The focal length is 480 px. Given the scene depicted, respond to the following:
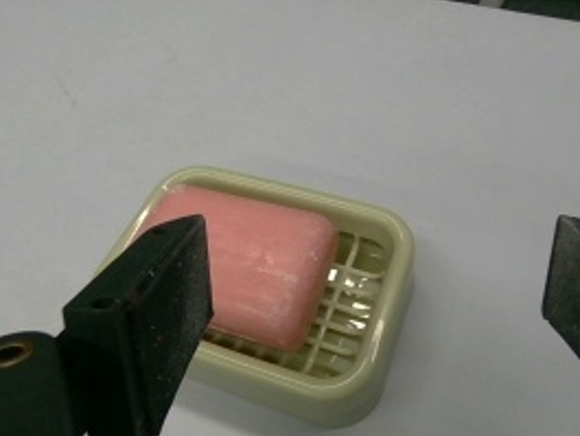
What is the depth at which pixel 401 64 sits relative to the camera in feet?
0.997

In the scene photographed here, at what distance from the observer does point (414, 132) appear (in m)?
0.267

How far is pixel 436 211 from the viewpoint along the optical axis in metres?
0.234

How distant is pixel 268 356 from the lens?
181 mm

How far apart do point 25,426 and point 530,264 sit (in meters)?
0.208

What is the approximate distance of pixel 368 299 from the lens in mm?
194

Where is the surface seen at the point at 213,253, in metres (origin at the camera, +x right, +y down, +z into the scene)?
(-0.028, 0.013, 0.185)

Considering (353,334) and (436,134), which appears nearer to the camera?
(353,334)

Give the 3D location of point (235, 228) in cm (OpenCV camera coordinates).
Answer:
(-2.1, 0.4, 18.9)

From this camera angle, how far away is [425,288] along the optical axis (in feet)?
0.690

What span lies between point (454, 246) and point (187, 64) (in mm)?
221

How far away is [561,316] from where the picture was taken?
3.51 inches

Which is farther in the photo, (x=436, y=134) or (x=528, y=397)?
(x=436, y=134)

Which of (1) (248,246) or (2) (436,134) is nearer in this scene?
(1) (248,246)

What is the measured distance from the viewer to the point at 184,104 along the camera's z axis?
1.024 ft

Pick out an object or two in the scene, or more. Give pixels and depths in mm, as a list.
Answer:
- pink soap (263,272): 176 mm
- soap dish (373,388): 171 mm

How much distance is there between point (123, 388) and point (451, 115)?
0.819ft

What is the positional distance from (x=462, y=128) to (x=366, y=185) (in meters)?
0.068
